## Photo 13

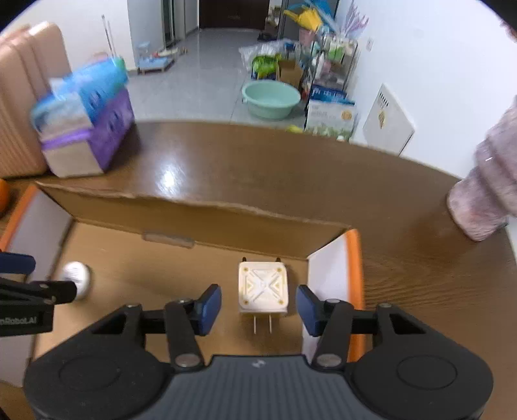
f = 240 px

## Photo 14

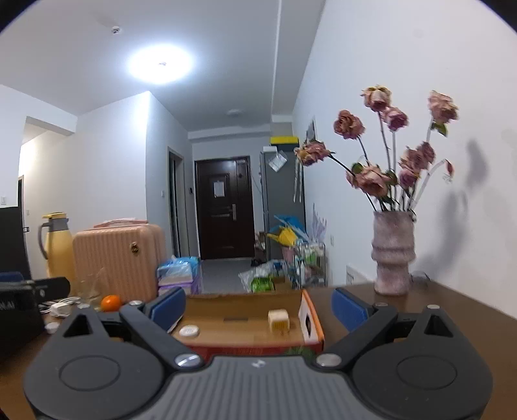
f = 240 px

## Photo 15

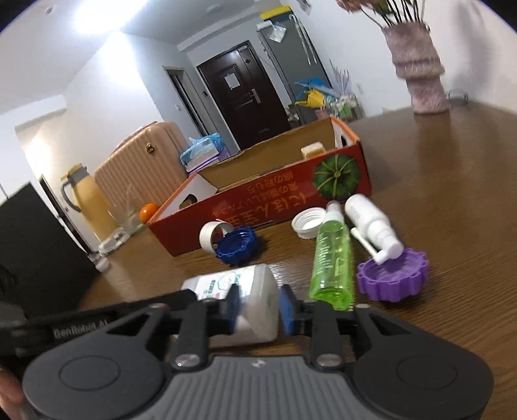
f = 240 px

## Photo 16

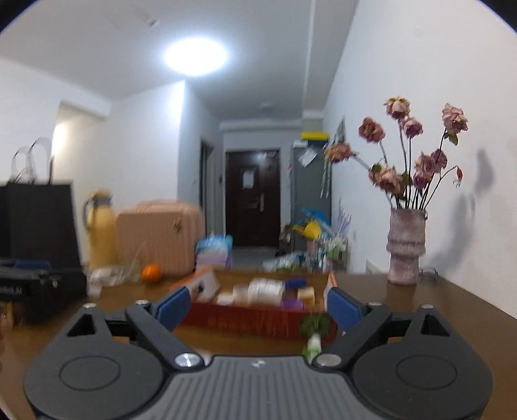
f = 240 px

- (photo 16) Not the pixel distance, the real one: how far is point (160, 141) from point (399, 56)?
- 286.7 cm
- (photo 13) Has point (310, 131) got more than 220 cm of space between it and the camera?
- Nope
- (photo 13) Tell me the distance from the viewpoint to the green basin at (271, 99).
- 158.0 cm
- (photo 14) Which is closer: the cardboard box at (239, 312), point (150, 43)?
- The cardboard box at (239, 312)
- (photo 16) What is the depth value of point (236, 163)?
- 486.1 cm
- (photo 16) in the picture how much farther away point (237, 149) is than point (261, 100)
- 129.3 cm
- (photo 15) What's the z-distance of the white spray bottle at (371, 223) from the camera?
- 18.9 cm
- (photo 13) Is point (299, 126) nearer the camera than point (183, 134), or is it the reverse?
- Point (183, 134)
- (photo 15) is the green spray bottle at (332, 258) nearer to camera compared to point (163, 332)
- Nope
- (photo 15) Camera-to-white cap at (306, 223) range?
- 26.8 cm
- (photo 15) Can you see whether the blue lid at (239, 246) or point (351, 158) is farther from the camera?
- The blue lid at (239, 246)
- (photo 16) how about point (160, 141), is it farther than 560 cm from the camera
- Nope
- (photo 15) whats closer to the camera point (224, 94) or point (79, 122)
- Point (79, 122)
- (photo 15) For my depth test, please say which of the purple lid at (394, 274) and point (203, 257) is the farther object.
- Point (203, 257)
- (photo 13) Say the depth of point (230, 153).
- 30.1 cm
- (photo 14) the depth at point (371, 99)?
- 45.5 cm
